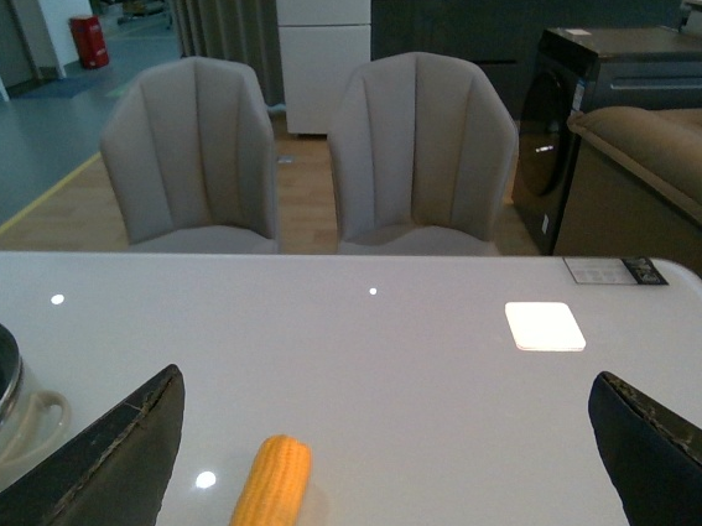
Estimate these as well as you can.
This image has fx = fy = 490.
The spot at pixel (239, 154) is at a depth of 127.4 centimeters.
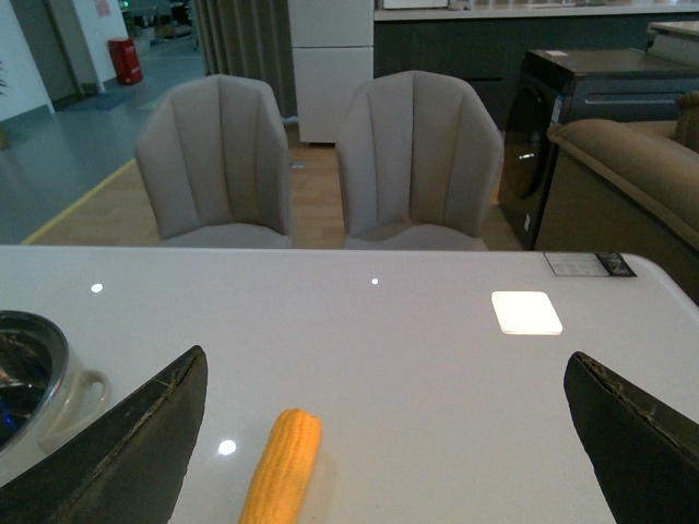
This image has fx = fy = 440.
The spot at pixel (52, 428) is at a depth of 34.8 centimeters.
